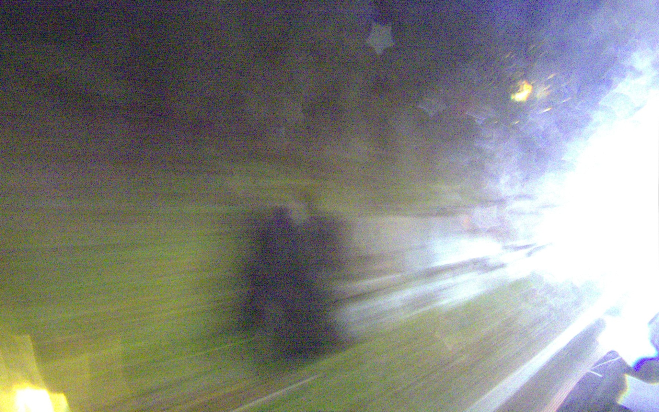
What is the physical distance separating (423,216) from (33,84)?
16.0ft

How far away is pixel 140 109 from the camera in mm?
5087

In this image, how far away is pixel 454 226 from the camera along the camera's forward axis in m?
4.10

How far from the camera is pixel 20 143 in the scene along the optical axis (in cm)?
361

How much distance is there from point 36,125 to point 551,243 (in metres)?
8.37

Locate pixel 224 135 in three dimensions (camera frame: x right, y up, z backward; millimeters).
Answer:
(-1688, 1077, -5731)

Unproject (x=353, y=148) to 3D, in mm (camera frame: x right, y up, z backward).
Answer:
(613, 1132, -7457)

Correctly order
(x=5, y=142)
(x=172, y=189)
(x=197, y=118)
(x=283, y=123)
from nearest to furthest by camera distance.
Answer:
(x=5, y=142)
(x=172, y=189)
(x=197, y=118)
(x=283, y=123)

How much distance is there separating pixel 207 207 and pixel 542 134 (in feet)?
53.6

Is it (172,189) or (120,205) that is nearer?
(120,205)

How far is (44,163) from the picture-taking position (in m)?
3.72

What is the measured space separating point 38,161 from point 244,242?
235 cm

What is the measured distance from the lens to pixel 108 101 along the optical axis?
4.79 m

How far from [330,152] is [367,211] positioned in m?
3.74

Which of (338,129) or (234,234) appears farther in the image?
(338,129)

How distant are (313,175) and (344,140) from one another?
166 centimetres

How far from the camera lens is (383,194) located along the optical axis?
6692 mm

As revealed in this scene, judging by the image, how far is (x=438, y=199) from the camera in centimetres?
734

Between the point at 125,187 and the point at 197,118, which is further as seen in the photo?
the point at 197,118

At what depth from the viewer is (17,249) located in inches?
114

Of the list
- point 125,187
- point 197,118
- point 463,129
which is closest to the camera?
point 125,187

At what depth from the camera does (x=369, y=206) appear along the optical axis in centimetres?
372

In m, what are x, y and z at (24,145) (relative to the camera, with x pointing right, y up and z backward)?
(-3.20, 0.58, -3.63)
